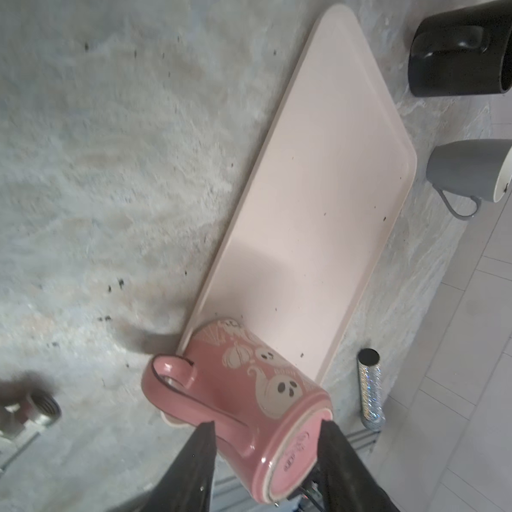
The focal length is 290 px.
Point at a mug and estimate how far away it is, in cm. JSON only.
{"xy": [257, 389], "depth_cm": 20.4}
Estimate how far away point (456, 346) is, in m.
0.751
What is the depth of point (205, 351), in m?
0.239
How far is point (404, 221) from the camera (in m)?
0.484
